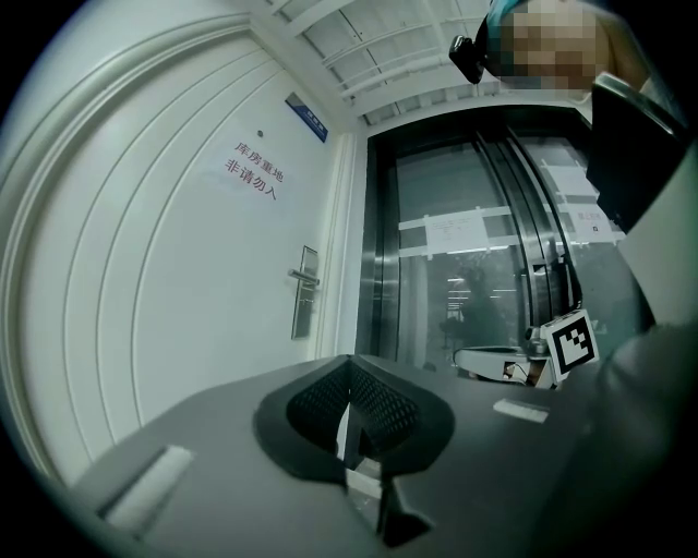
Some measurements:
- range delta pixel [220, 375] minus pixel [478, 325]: -32.7 centimeters
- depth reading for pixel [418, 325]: 78.7 centimeters
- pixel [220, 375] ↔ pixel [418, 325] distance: 82.5 centimeters
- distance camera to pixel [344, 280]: 70.3 centimeters
